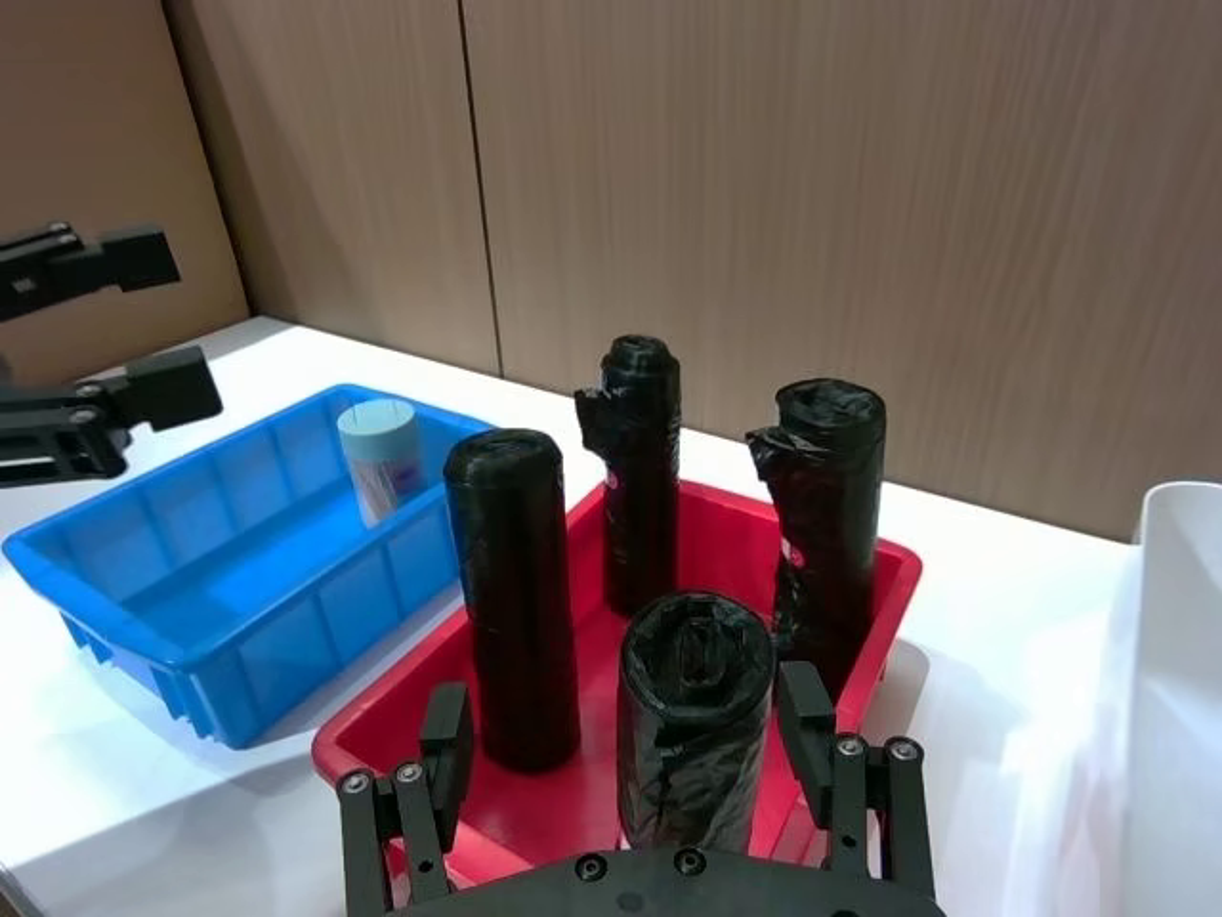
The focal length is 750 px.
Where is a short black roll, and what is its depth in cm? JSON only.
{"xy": [697, 717], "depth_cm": 17.7}
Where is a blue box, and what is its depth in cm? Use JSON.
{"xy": [174, 575], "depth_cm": 47.7}
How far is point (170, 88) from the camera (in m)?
0.764
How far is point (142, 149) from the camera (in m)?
0.758
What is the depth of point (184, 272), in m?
0.828
